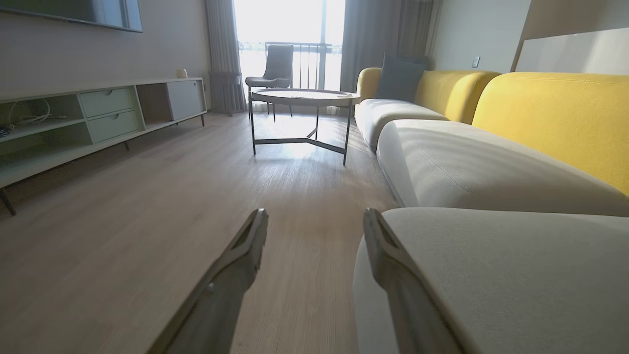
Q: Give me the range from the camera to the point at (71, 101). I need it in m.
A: 1.161 metres
